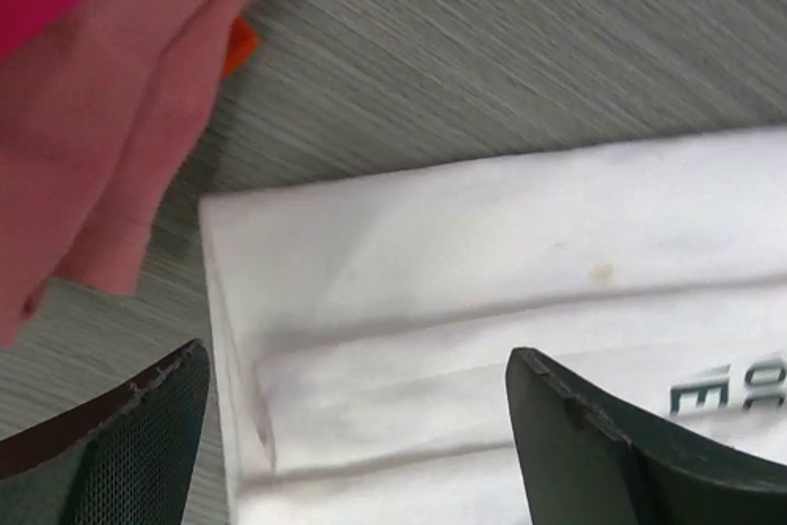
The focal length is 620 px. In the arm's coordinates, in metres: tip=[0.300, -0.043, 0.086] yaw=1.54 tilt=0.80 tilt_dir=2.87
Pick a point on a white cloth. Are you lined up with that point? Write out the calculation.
White cloth: pixel (687, 271)
Where the gripper would land if lowered vertically: (315, 312)
Gap right in the image ~ 0.154 m
Gap up in the image ~ 0.011 m
Image right, in the arm's axes = (cos(yaw), sin(yaw)) = (cos(1.54), sin(1.54)) = (0.031, 1.000)
Image up, in the arm's axes = (-sin(yaw), cos(yaw)) = (-1.000, 0.031)
Move = gap right * image right + gap up * image up = 0.154 * (0.031, 1.000) + 0.011 * (-1.000, 0.031) = (-0.006, 0.154) m
Goal = tip + move = (0.300, -0.043) + (-0.006, 0.154) = (0.294, 0.111) m
Distance to move = sqrt((-0.006)**2 + 0.154**2) = 0.154 m
Lined up (within 0.02 m)? 0.154 >= 0.02, so no
